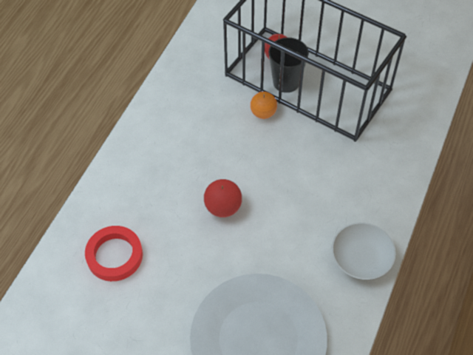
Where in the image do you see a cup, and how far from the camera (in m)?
(290,61), 1.693 m

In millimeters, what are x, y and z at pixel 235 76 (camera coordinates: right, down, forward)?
(-3, -233, 1702)

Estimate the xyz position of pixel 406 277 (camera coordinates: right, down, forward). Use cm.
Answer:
(53.8, 31.7, 233.4)

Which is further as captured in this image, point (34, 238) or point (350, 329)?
point (34, 238)

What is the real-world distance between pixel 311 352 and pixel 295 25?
32.61 inches

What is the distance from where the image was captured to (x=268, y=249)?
147.6cm

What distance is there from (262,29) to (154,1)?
1.33 m

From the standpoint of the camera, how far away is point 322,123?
163.1 centimetres

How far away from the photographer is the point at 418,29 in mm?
1795

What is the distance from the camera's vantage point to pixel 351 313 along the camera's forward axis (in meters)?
1.40

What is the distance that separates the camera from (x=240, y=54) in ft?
5.65

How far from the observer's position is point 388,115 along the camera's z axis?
1.66 metres

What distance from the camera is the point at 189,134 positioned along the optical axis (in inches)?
64.15

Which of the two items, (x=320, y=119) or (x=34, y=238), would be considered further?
(x=34, y=238)

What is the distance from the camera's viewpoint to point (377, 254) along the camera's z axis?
4.804 feet

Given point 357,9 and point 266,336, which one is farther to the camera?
point 357,9

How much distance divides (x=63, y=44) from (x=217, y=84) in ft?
4.49

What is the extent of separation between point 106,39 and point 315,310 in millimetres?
1821
